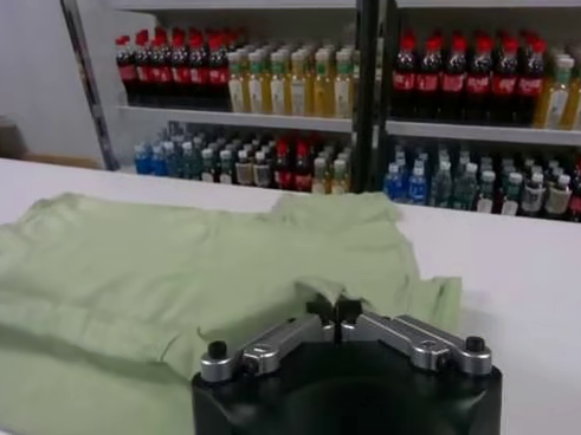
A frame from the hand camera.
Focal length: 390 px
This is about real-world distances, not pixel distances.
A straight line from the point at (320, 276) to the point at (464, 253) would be 179 mm long.
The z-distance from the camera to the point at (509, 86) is 1078 mm.
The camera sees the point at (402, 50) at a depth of 1136 mm.
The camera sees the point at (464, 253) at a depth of 456 mm.
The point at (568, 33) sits 1225 mm from the camera.
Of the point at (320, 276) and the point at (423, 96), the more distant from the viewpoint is the point at (423, 96).
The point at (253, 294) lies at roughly 416 mm from the camera.
